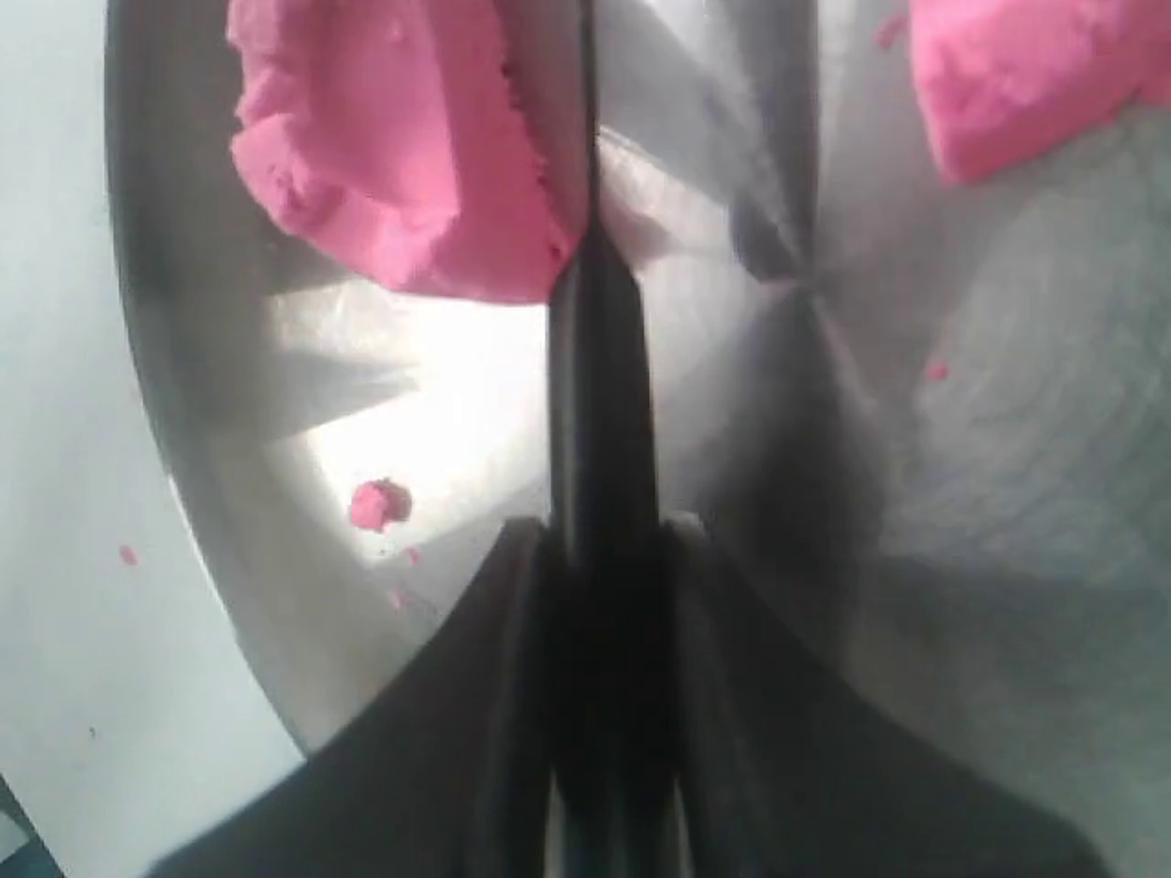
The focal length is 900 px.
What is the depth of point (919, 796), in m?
0.061
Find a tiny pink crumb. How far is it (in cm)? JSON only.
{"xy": [379, 502], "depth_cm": 16.3}
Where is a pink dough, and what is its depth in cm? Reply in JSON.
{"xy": [385, 147], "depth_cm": 11.8}
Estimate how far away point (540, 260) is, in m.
0.121
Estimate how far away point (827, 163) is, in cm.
11.3
